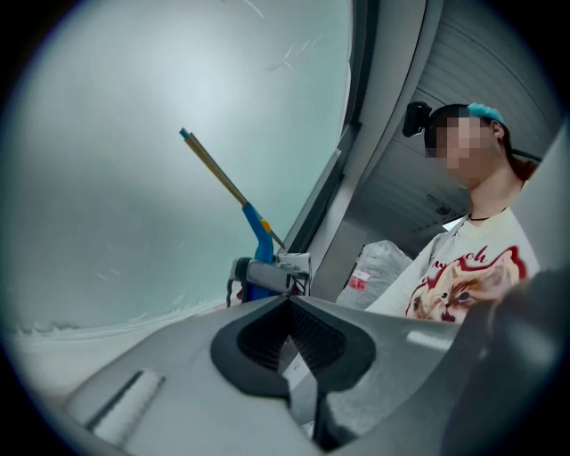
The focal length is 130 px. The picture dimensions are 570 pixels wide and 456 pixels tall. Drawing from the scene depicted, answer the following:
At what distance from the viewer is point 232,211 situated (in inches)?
12.10

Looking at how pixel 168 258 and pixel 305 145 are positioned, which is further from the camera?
pixel 305 145

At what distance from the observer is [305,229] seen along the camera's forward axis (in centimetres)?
94.4

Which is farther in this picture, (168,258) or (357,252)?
(357,252)

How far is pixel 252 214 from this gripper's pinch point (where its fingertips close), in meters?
0.121

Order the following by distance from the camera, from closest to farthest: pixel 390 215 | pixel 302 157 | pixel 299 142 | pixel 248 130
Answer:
pixel 248 130
pixel 299 142
pixel 302 157
pixel 390 215

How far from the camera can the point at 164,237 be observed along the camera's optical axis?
6.86 inches

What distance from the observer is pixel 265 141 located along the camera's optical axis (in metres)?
0.286

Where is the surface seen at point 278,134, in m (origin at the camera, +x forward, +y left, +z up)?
(0.313, 0.023, 0.247)

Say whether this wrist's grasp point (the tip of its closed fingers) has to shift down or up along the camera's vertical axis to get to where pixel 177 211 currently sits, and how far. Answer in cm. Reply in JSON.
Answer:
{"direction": "up", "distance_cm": 8.0}

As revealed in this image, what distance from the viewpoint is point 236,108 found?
174mm

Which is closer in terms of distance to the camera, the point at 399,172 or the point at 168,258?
the point at 168,258

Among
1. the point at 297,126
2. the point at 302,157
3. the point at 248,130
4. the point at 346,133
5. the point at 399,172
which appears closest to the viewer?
the point at 248,130

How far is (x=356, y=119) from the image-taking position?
1078 millimetres

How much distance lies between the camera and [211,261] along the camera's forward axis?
12.51 inches

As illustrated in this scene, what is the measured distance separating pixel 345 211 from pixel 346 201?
6.40 inches

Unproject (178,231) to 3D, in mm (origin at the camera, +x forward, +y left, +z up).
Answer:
(197, 189, -6)

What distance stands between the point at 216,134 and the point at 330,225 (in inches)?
72.22

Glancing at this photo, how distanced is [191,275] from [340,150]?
1.297m

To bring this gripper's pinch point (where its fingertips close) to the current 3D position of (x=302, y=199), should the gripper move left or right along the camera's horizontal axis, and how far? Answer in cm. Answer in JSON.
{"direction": "right", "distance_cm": 9.2}

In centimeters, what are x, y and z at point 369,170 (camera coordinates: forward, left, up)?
(173.3, -123.3, 86.1)

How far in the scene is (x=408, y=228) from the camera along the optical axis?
8.268ft

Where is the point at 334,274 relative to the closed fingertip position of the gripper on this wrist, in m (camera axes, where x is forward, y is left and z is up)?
(1.565, -0.626, -0.573)

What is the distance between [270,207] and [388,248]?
0.535m

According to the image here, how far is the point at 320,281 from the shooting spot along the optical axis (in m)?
1.686

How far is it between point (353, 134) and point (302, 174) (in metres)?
1.004

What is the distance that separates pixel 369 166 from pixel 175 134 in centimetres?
219.2
